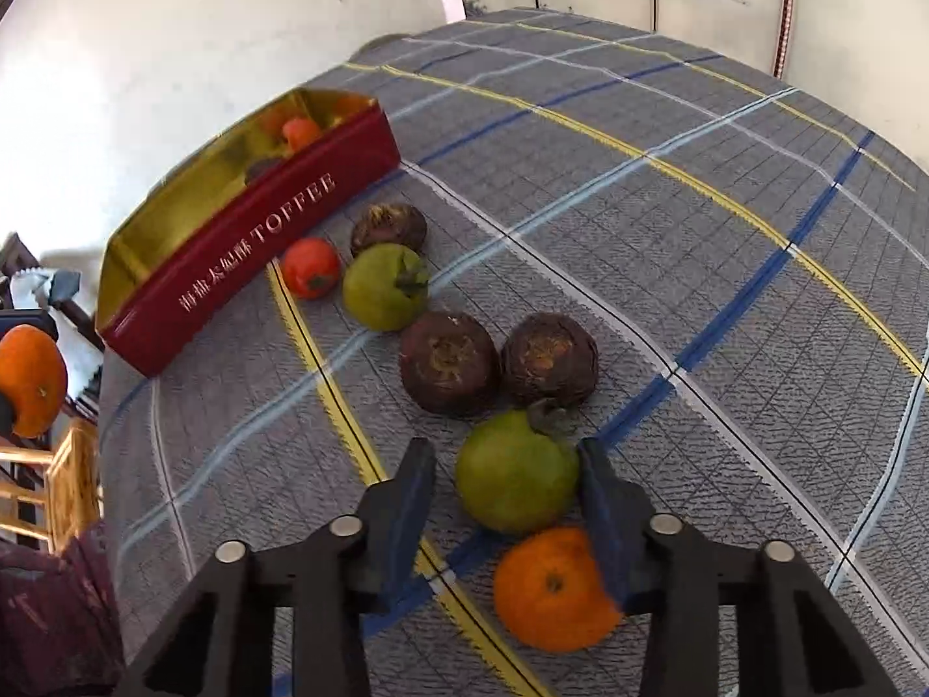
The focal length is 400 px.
(1) To tow the red fruit at (311,268) over to the green fruit at (515,472), which way should the robot drag it, right or left?
[a] right
[b] left
Solution: a
(2) Turn the picture upside down. Is the red fruit at (311,268) now to the left or right of the green fruit at (515,472)?
[a] left
[b] right
Solution: b
(3) If you stood in front of the camera looking at it, would the red toffee tin at (258,250) be on your left?
[a] yes
[b] no
Solution: b
(4) Suppose a depth sensor's output is colored so far things are bright and near things are dark. Which of the green fruit at (515,472) or the red fruit at (311,268) shows up darker?
[a] the green fruit
[b] the red fruit
Solution: a
